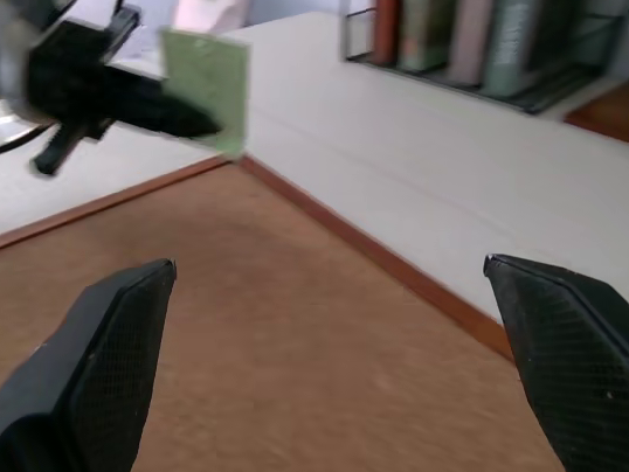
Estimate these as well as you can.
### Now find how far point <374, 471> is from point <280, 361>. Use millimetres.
73 mm

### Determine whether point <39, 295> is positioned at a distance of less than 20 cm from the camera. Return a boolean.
False

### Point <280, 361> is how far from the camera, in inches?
10 in

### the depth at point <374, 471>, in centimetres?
20 cm

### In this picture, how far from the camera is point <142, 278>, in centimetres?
8 cm

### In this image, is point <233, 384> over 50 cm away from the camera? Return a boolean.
False

